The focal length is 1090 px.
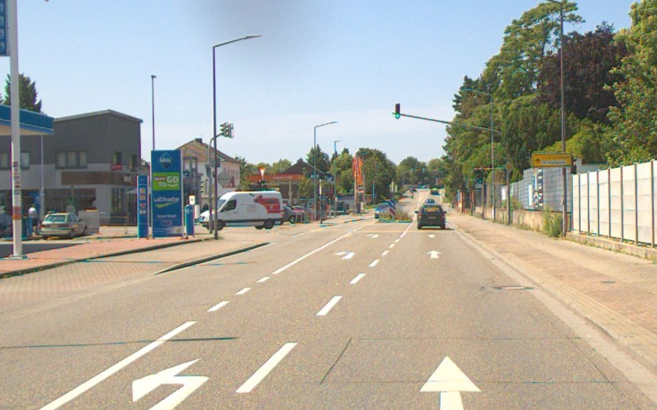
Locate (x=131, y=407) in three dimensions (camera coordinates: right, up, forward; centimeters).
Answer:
(-150, -148, 856)

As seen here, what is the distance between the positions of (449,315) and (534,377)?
16.6 feet

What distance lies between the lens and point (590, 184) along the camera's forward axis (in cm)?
3592

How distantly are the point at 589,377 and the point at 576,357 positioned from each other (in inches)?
47.6

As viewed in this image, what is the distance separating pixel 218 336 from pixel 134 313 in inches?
159

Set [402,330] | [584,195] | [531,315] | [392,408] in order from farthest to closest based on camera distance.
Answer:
[584,195]
[531,315]
[402,330]
[392,408]

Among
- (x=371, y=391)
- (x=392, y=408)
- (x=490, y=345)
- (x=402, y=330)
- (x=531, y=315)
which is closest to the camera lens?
(x=392, y=408)

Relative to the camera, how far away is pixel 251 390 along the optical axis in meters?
9.02

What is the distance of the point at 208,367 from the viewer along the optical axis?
34.1 ft

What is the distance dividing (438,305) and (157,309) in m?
4.43

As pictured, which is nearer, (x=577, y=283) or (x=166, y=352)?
(x=166, y=352)

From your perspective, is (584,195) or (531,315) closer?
(531,315)

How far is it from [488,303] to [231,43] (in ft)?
121

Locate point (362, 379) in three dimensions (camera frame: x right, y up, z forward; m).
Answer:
(0.30, -1.44, 9.47)

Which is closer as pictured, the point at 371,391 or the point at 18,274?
the point at 371,391

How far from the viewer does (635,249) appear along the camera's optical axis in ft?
89.2

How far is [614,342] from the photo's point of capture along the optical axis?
459 inches

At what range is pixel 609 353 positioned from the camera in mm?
10807

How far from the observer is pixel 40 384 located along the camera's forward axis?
990 centimetres

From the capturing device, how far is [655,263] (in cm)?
2312

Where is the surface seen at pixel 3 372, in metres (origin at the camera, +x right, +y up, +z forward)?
(-3.12, -1.54, 10.94)

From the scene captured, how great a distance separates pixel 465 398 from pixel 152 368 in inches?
137

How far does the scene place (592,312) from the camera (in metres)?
14.0
